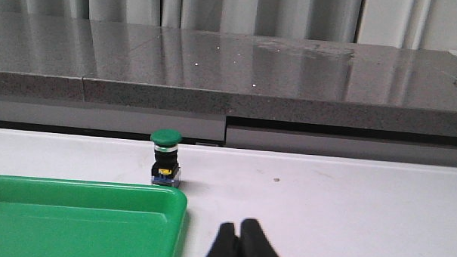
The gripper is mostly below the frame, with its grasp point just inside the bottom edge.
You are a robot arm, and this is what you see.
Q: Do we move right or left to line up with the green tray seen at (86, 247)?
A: left
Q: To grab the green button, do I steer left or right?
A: left
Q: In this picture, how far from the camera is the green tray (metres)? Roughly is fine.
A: approx. 0.39 m
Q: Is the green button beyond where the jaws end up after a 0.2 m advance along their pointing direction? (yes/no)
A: yes
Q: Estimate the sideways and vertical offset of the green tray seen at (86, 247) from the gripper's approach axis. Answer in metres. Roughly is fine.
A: 0.16 m left, then 0.16 m down
